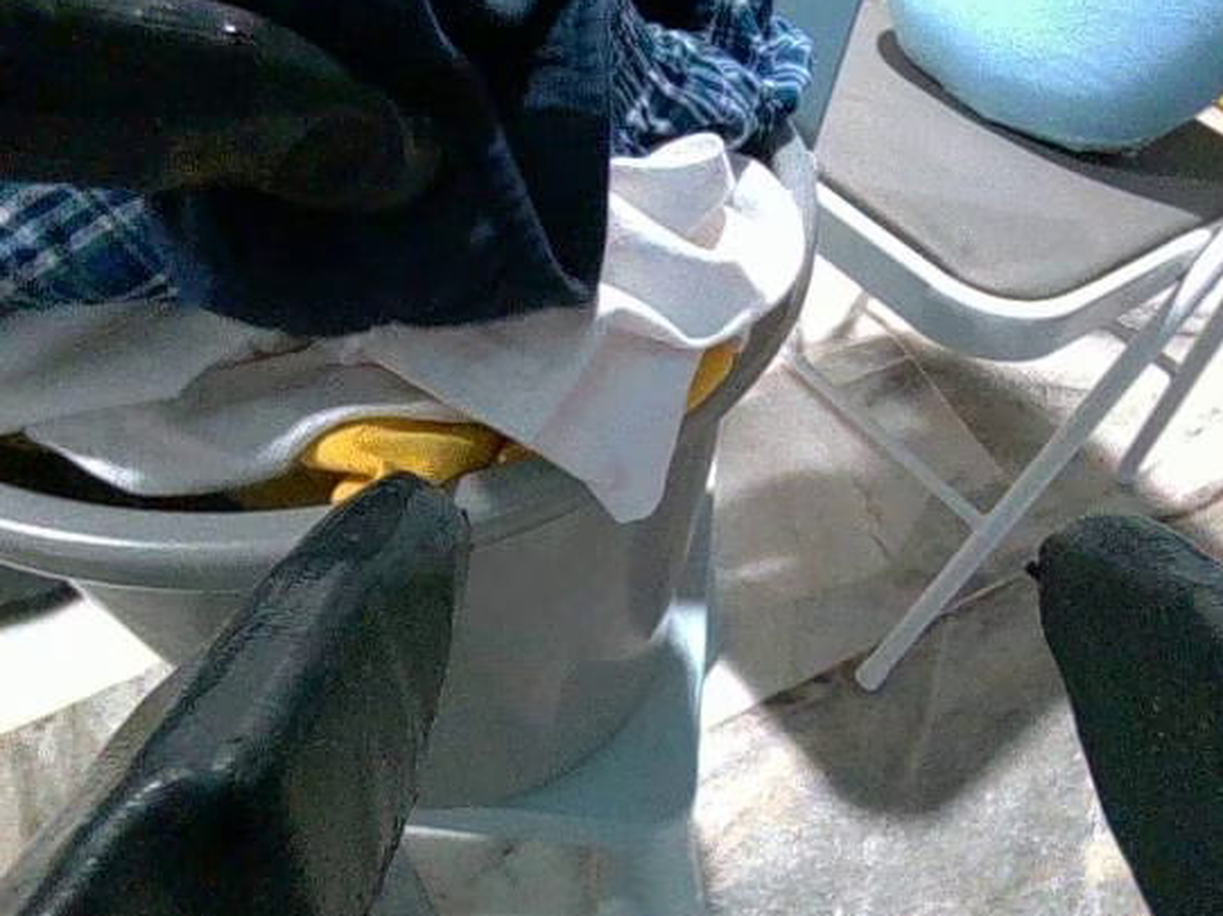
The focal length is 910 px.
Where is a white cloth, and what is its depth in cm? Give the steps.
Position in the image: (168, 401)
Endpoints: (101, 477), (785, 294)
Apparent size = √((785 - 101)² + (477 - 294)²) = 708 px
True size ≈ 17.5 cm
Distance = focal length · true size / apparent size = 910 · 17.5 / 708 = 22.5 cm
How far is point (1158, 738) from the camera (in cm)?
8.1
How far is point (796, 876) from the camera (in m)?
0.746
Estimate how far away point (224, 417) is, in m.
0.217
